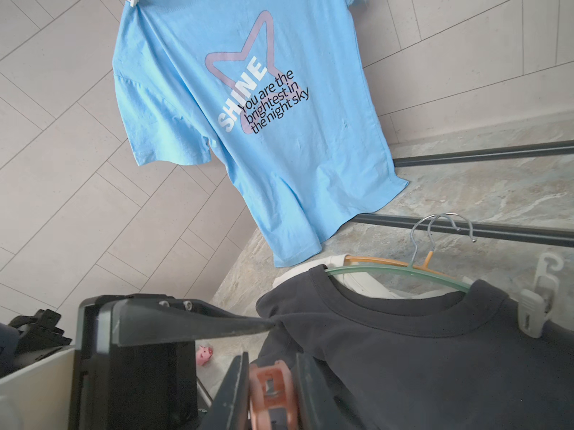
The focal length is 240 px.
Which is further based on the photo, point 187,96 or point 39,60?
point 39,60

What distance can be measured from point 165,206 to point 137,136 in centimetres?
27.4

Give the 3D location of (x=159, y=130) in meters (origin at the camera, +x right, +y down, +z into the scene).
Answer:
(-0.241, -0.146, 0.445)

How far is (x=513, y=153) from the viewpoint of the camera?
45.5 cm

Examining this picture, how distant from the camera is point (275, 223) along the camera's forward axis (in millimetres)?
588

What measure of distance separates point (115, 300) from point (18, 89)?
0.642 meters

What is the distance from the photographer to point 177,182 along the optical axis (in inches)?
27.51

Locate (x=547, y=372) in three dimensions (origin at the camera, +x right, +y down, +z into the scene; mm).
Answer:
(203, 115, 196)

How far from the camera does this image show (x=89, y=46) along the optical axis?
0.543 m

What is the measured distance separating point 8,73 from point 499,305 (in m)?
0.867

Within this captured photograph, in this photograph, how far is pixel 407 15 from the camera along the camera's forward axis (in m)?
0.468

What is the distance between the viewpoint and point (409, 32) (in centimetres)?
48.5

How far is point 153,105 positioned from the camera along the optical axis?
418mm

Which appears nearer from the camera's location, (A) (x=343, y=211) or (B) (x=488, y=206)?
(B) (x=488, y=206)

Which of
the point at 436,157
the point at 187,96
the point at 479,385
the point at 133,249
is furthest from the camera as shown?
the point at 133,249

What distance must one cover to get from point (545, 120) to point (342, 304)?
0.496 m

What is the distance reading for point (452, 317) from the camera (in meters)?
0.254

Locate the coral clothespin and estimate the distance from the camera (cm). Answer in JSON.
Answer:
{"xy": [269, 394], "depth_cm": 7.7}
